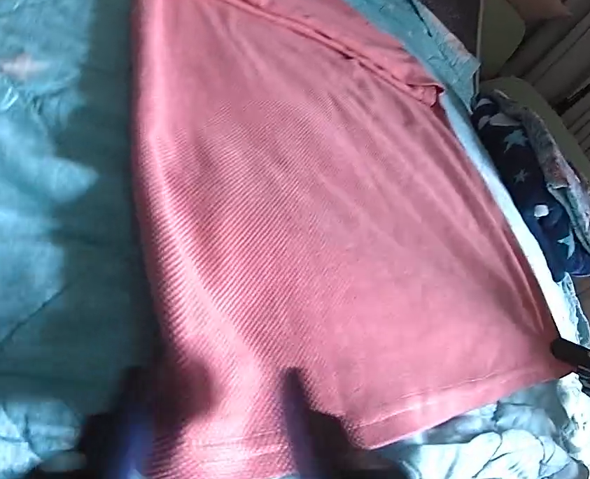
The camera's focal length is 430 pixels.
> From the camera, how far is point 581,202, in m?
0.52 m
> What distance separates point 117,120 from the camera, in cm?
18 cm
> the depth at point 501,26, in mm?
1317 mm
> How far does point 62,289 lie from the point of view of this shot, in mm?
126 mm
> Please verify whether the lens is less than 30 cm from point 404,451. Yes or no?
Yes
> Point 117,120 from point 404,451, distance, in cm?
19 cm
